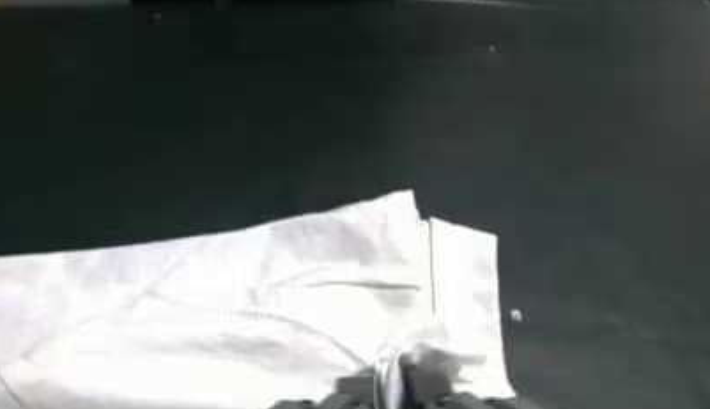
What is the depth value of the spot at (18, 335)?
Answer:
Roughly 0.262 meters
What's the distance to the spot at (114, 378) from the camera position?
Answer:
Roughly 0.235 meters
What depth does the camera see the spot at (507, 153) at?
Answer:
Roughly 0.363 meters
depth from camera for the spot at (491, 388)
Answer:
Roughly 0.244 meters
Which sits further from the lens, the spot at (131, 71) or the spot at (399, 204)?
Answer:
The spot at (131, 71)
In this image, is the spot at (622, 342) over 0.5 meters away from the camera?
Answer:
No
